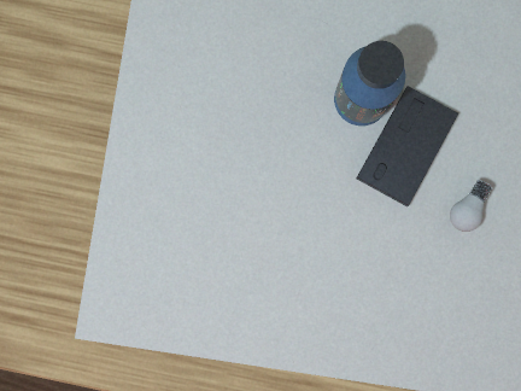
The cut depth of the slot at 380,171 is 0.6 cm.
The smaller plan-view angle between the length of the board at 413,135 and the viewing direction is 34°.
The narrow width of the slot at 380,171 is 0.7 cm.
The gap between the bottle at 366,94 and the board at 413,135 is 0.5 cm.
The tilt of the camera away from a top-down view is 5°.
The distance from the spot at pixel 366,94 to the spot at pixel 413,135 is 9.8 cm.
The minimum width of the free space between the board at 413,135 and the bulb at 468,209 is 3.0 cm.
